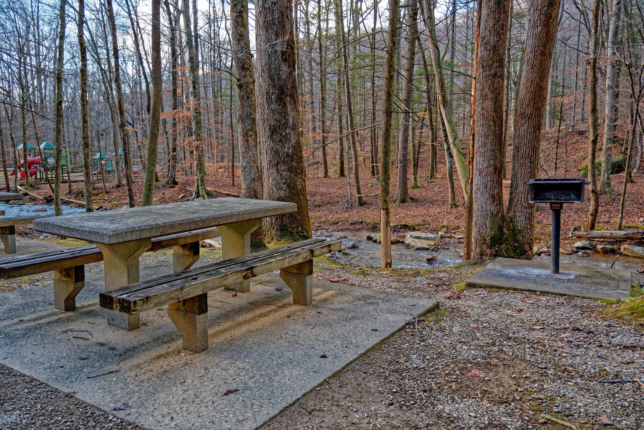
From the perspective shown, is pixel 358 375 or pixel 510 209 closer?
pixel 358 375

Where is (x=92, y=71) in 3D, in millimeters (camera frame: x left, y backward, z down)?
(18146, -32281, -11377)

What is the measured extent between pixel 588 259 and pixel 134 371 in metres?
8.66

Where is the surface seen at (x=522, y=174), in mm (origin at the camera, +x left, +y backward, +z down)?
(-3007, -6109, -609)

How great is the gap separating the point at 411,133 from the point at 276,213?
16843 mm

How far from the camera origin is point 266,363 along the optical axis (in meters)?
2.88

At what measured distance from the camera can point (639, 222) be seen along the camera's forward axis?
1039 centimetres

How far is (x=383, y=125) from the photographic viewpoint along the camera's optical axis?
626 centimetres

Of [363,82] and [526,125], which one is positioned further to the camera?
[363,82]

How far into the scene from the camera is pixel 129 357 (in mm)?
2988

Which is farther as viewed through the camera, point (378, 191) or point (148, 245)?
point (378, 191)

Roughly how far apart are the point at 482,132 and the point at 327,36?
14.3m

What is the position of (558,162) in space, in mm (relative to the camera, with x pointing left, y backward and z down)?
(-12392, -21312, -2733)

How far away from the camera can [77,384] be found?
8.56 ft

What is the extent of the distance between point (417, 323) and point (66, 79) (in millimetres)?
9923

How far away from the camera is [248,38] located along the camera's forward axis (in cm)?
626

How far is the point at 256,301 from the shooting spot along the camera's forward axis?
14.1 ft

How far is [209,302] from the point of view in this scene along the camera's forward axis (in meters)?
4.21

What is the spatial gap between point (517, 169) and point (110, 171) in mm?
30344

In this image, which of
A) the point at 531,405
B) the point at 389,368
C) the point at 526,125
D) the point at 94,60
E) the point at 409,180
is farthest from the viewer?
the point at 409,180

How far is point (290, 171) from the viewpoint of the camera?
6.12 meters

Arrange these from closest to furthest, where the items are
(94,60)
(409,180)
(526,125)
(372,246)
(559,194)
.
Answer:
1. (559,194)
2. (526,125)
3. (372,246)
4. (94,60)
5. (409,180)

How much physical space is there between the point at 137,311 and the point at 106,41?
2352cm
